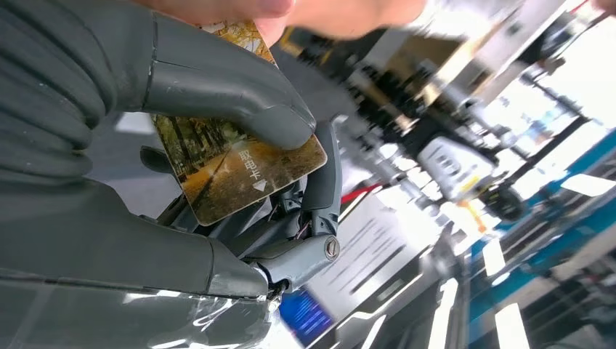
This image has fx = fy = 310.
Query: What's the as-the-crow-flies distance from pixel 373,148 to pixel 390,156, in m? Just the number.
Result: 0.13
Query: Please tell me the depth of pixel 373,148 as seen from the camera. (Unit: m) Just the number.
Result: 2.06
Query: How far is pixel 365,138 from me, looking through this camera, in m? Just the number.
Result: 2.11
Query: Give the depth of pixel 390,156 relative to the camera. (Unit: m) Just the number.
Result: 2.10
